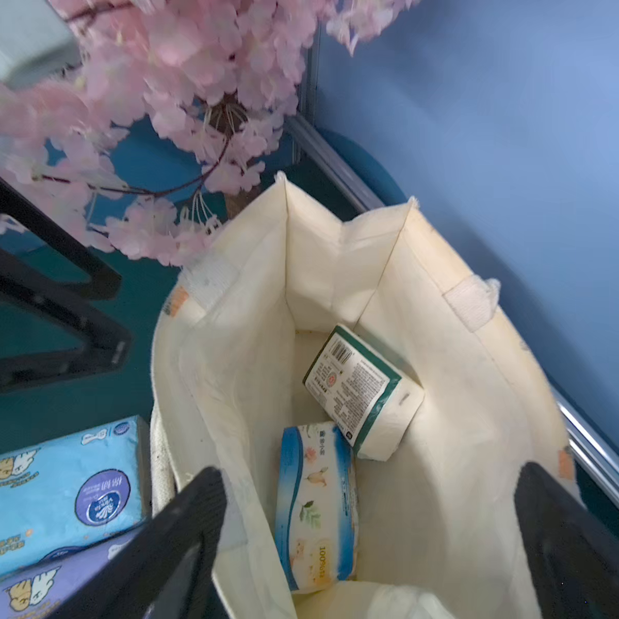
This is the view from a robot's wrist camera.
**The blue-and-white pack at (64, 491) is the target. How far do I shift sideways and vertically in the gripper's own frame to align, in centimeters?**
29.5 centimeters left, then 22.5 centimeters down

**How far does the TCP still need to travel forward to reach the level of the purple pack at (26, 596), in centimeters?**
9.8 centimeters

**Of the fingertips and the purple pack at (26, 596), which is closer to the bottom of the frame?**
the purple pack at (26, 596)

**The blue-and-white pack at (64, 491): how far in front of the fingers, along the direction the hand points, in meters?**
0.163 meters

